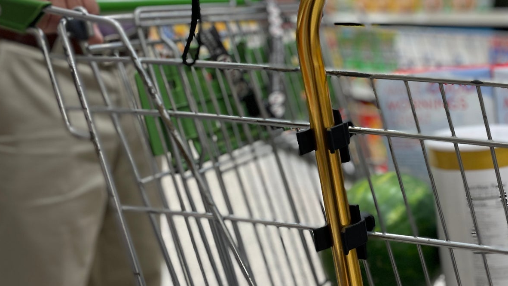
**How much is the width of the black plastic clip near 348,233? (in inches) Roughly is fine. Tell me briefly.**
Approximately 2 in.

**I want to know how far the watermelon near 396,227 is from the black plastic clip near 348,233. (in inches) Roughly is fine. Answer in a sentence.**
It comes to 11 in.

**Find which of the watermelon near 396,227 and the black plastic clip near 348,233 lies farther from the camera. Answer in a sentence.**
The watermelon sits farther back.

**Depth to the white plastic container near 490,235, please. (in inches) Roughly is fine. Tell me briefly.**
36 in.

